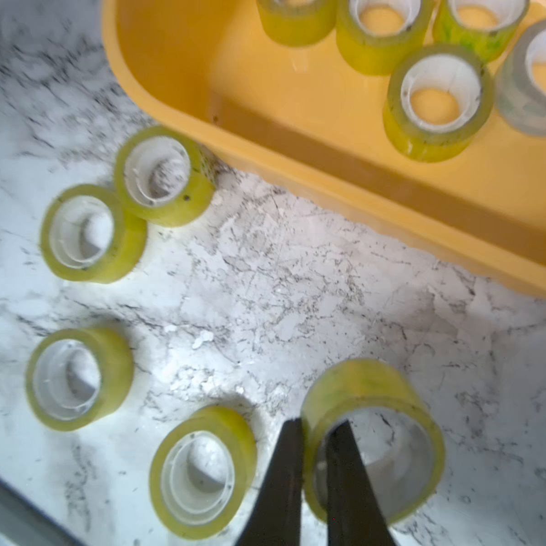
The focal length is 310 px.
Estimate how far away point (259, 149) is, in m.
0.101
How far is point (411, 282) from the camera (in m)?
0.156
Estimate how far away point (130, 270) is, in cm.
17.1
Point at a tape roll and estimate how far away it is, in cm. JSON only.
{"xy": [202, 472], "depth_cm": 15.5}
